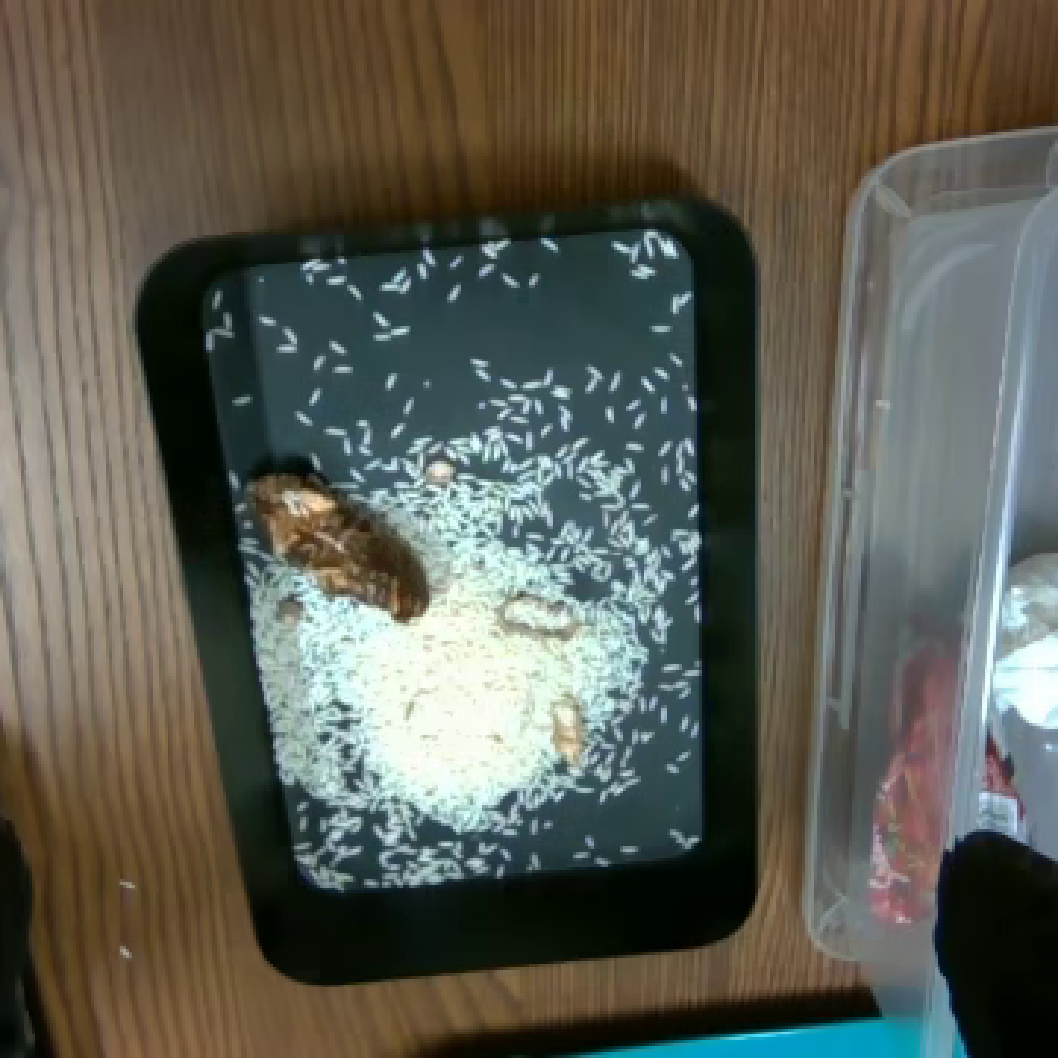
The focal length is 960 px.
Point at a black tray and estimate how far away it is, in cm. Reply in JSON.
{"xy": [671, 897], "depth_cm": 39.5}
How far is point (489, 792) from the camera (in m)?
0.377
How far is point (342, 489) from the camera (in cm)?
33.5
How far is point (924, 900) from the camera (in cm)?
35.2
